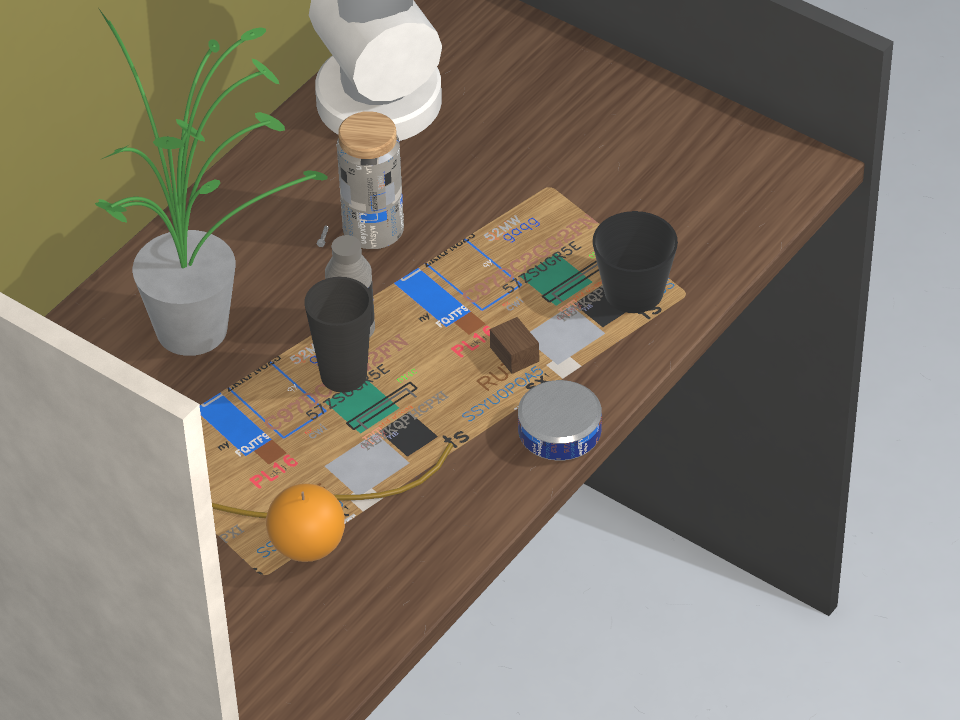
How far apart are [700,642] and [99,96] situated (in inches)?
43.01

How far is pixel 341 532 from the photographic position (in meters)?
3.174

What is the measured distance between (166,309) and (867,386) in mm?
1386

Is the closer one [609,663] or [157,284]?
[157,284]

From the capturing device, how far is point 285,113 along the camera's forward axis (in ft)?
11.917

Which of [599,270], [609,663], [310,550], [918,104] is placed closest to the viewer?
[310,550]

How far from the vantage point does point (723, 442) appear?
159.52 inches

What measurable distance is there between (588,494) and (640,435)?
0.172m

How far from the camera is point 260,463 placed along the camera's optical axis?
3.285m

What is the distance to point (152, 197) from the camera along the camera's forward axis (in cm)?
378.2

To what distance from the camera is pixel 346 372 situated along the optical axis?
332.1 centimetres

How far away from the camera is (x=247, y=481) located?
10.724ft

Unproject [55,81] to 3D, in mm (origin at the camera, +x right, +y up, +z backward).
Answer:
(-460, 301, -3513)

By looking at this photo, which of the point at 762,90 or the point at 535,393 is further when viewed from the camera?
the point at 762,90

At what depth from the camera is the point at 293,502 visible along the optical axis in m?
3.157

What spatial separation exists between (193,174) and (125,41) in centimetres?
28.3

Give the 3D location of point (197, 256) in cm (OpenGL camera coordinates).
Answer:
(-29.2, 10.7, -335.1)
